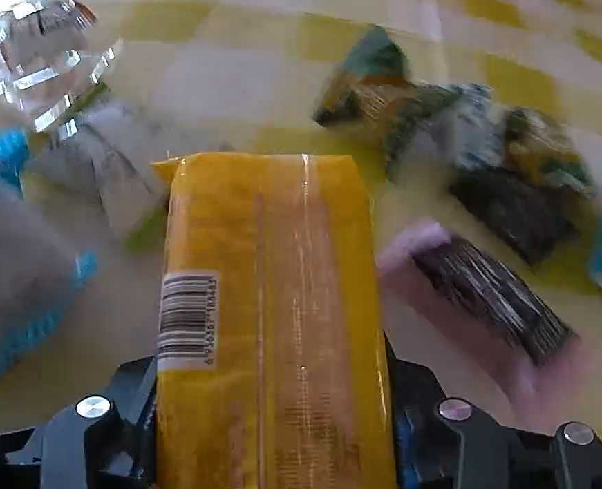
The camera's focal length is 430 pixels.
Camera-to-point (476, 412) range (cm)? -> The camera is 7.6 cm from point (476, 412).
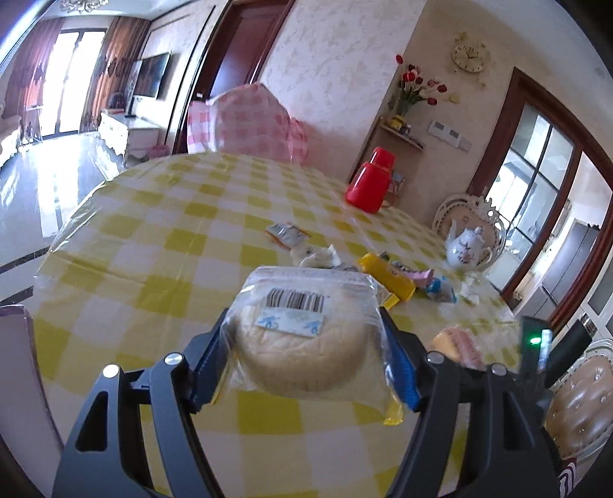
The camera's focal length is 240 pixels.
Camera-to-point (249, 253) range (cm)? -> The camera is 35.4 cm from point (249, 253).
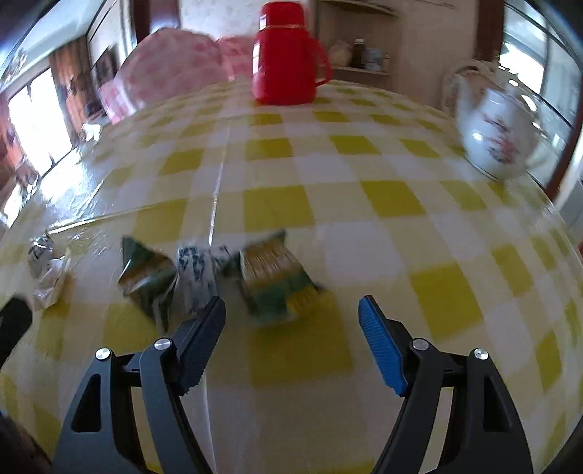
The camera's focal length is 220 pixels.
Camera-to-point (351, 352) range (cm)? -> The camera is 11.3 cm from point (351, 352).
